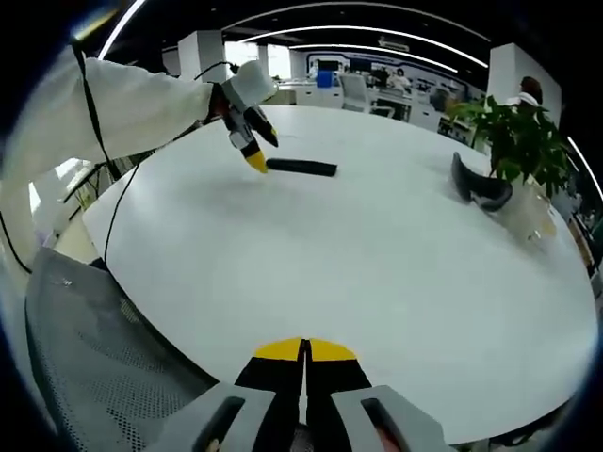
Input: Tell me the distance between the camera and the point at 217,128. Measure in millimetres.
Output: Approximately 723 millimeters.
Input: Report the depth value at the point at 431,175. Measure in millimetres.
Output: Approximately 391 millimeters.
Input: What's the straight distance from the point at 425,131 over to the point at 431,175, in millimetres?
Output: Approximately 569 millimeters.
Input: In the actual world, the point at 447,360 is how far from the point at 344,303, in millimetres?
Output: Approximately 138 millimeters.
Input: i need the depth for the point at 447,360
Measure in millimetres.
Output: Approximately 140 millimeters.
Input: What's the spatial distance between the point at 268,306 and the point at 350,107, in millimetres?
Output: Approximately 2181 millimeters.
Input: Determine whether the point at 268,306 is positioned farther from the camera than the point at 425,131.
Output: Nope.
